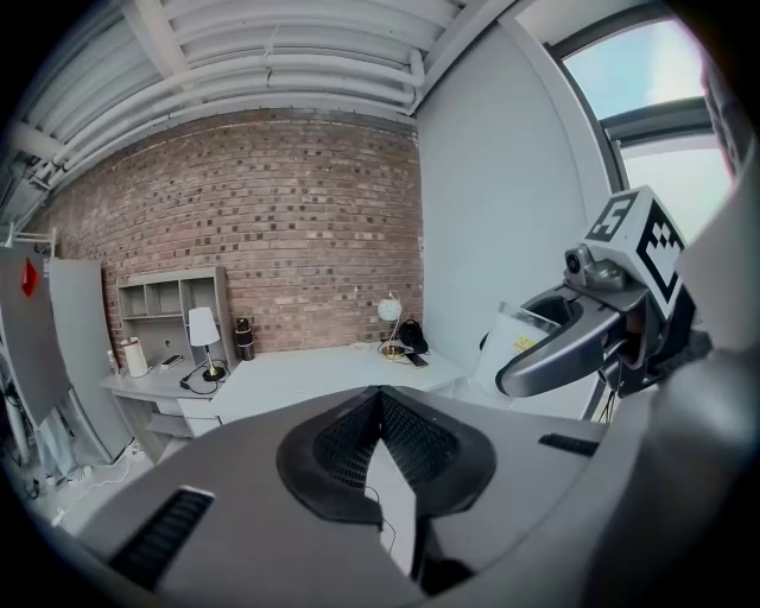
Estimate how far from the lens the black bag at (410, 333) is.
46 inches
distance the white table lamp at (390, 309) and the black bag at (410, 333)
13 inches
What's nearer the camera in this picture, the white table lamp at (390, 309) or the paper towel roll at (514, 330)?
the paper towel roll
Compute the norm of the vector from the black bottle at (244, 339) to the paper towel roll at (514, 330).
47 inches
